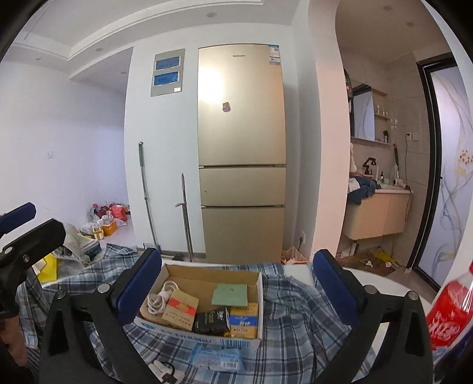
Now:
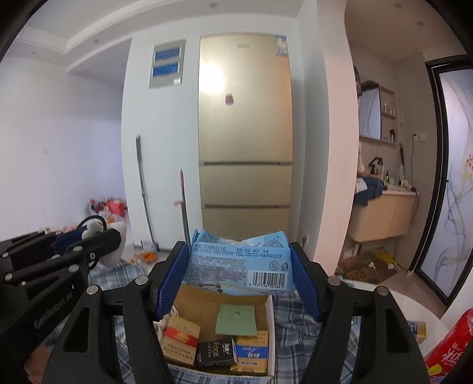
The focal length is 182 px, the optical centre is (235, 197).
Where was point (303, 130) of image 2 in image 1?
[298, 134]
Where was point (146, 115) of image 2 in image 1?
[148, 122]
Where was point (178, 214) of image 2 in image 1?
[179, 215]
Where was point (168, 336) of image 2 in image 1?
[171, 305]
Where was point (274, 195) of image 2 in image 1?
[269, 195]
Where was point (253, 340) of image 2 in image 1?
[244, 311]
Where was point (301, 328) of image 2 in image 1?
[289, 303]
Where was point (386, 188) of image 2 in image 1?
[379, 187]
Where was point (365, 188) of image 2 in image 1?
[358, 187]
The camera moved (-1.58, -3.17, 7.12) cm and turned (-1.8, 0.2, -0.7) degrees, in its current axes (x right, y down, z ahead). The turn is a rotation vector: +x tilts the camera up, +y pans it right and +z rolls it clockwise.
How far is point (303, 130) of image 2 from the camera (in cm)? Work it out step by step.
In image 1: (298, 134)
Lens distortion: too large to triangulate
Depth by eye ≈ 138.7 cm
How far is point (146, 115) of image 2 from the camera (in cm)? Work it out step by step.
In image 1: (148, 122)
Lens distortion: too large to triangulate
Depth by eye ≈ 138.4 cm
